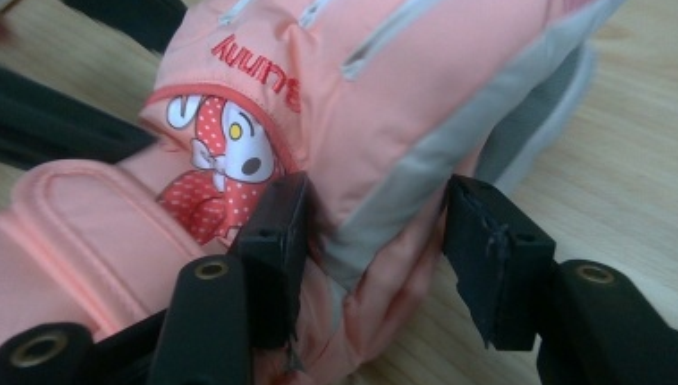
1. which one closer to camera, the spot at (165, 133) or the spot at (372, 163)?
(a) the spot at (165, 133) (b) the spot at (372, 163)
b
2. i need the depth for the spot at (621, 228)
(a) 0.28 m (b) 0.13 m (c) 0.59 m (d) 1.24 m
b
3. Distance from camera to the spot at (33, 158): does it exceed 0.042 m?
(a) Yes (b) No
a
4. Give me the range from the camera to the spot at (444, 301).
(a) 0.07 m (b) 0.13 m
b
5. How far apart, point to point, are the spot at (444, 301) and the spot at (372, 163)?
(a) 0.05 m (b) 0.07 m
b
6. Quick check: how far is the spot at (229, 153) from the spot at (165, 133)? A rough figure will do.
0.03 m
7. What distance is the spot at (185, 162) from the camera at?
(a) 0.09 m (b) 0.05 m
a
